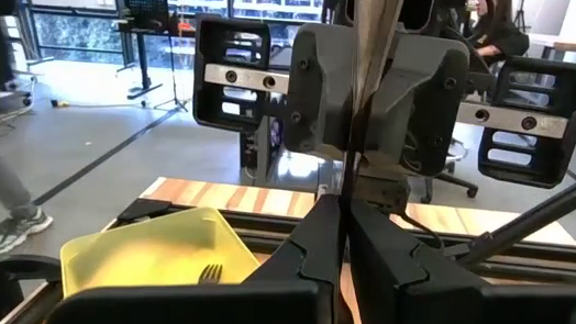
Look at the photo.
Point column 542, row 167 sits 15.9 centimetres from the camera.
Going straight from point column 4, row 100 to point column 401, row 225 covers 393.2 centimetres.
As the crow flies, point column 72, row 212 to point column 51, row 289 is 184.2 centimetres.
The camera sees point column 72, row 212 at a depth of 202.9 centimetres.
Point column 401, row 225 lies at roughly 57.4 centimetres from the camera.
